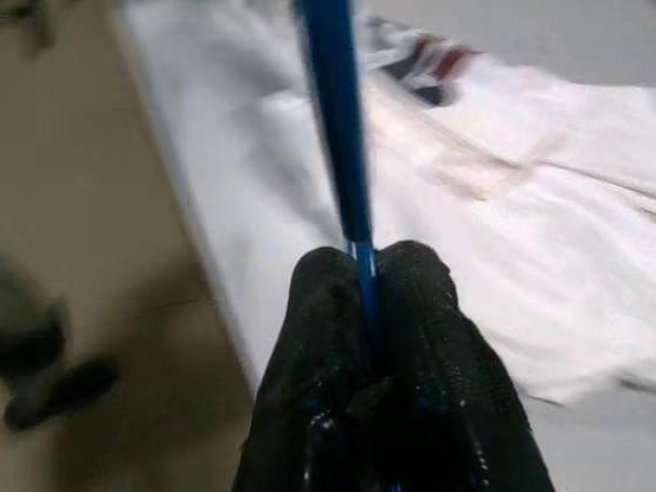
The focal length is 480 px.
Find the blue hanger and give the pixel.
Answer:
[329, 112]

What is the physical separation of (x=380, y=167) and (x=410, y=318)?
247 millimetres

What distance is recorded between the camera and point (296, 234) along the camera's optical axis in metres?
0.29

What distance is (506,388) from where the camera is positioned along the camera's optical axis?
62 mm

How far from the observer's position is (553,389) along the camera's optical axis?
25.9 cm

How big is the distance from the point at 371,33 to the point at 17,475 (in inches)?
34.90

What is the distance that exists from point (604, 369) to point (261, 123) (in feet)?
0.85

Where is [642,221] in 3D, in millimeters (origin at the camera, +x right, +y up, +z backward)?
(248, 20, -365)

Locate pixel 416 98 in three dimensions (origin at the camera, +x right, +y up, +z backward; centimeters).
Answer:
(7.0, 11.6, -37.0)

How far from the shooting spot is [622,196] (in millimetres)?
374

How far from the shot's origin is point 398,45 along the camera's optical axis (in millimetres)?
408

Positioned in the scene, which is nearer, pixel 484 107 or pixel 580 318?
pixel 580 318

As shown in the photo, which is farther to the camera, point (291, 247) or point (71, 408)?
point (71, 408)

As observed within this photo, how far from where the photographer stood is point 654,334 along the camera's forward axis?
287mm

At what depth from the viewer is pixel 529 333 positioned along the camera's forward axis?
271 mm

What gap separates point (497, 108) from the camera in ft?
1.28

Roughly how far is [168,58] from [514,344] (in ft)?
0.97

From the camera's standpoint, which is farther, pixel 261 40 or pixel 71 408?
pixel 71 408
